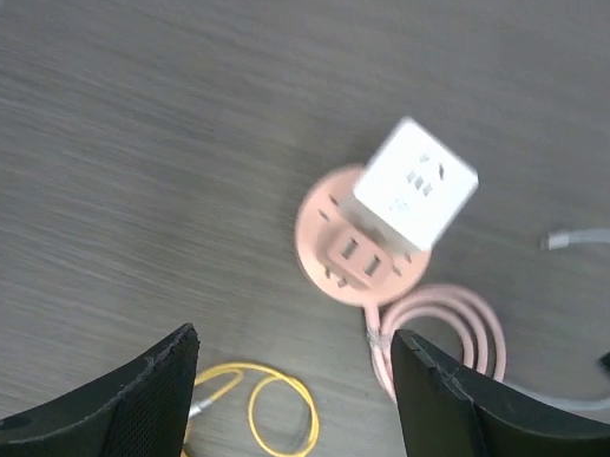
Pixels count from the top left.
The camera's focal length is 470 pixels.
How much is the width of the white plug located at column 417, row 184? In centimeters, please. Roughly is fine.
Approximately 6 cm.
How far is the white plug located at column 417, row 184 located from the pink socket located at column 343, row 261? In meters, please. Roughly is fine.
Approximately 0.06 m.
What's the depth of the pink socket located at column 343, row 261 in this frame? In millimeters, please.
Approximately 287 mm.
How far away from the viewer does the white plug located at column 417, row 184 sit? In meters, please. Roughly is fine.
Approximately 0.28 m.
